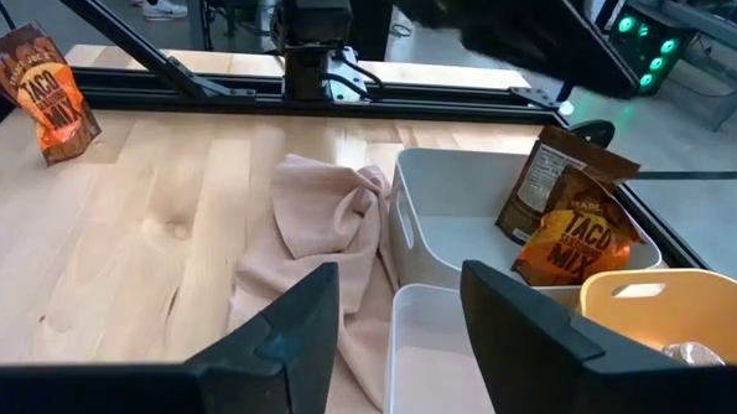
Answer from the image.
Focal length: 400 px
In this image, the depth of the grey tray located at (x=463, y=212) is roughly 416 millimeters.
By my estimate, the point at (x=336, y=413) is 262 millimeters from the camera.
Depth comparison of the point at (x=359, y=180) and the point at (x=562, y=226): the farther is the point at (x=359, y=180).
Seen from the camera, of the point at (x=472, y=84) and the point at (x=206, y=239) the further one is the point at (x=472, y=84).
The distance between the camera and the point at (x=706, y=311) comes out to 314 millimeters.
